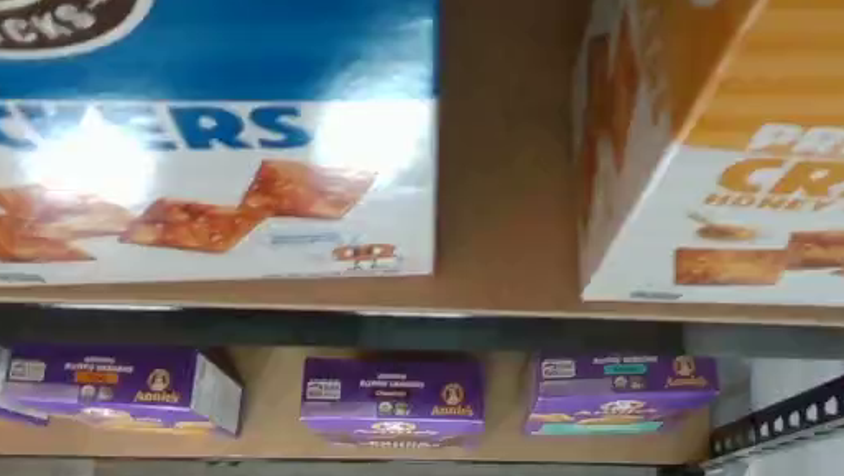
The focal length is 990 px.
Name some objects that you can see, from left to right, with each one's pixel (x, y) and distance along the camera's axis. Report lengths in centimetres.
purple snack box: [181, 389]; 74.6 cm
purple snack box: [352, 401]; 74.5 cm
purple snack box: [586, 394]; 75.6 cm

